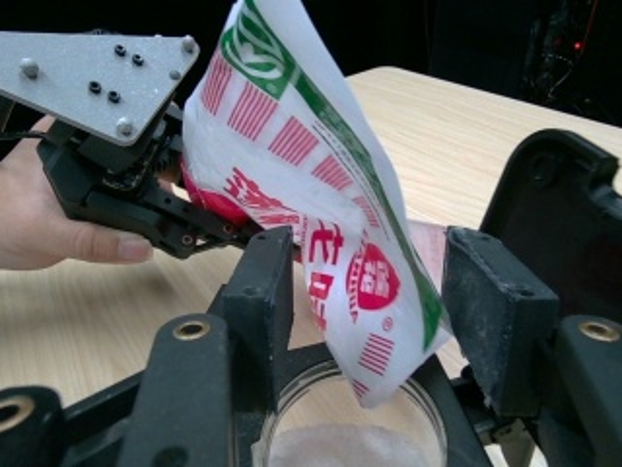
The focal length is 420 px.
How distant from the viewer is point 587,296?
0.323 ft

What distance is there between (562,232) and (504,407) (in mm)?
54

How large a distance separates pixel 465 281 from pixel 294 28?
7.4cm

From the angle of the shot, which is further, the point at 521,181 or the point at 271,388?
the point at 521,181

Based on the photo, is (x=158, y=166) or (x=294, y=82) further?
(x=158, y=166)

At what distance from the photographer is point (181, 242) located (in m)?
0.219

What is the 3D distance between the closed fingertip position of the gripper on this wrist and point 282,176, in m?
0.043

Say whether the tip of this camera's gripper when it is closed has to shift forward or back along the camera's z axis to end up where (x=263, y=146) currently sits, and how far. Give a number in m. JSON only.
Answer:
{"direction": "forward", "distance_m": 0.024}

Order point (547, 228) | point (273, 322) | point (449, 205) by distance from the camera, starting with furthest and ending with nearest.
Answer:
point (449, 205), point (547, 228), point (273, 322)

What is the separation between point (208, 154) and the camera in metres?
0.161

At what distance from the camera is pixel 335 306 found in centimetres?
13.1

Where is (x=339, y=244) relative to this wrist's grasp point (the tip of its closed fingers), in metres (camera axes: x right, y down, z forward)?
(-0.006, -0.003, 0.019)

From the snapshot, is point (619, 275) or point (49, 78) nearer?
point (619, 275)

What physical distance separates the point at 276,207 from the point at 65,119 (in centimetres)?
8.3

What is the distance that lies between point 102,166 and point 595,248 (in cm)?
20.1

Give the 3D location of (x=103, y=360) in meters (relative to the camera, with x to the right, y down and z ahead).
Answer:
(-0.128, 0.079, 0.268)

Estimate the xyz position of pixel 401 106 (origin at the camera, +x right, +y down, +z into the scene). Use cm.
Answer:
(11.9, -16.7, 54.7)

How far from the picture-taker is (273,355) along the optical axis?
0.246 ft

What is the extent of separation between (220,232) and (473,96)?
0.462 meters

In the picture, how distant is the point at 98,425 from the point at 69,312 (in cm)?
28.2

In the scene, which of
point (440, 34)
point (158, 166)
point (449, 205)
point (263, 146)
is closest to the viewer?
point (263, 146)

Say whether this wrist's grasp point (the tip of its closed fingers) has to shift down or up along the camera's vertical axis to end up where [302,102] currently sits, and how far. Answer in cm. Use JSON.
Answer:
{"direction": "up", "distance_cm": 4.2}

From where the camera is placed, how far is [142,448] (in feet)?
0.158

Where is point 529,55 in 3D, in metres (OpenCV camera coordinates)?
(0.750, -0.611, 1.400)

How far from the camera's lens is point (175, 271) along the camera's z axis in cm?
32.8

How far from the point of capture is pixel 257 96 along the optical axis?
126mm

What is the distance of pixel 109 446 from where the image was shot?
0.204 ft
